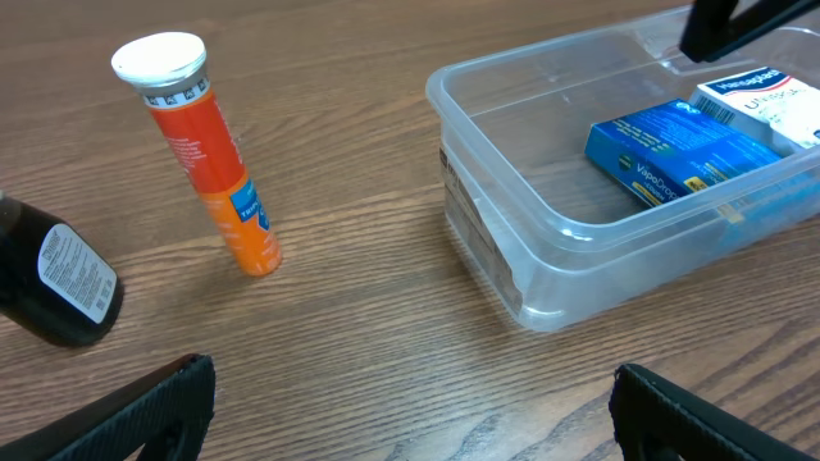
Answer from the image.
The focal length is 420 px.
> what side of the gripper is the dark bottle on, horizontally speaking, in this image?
left
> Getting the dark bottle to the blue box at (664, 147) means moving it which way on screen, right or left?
right
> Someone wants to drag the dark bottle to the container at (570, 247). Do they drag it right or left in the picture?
right
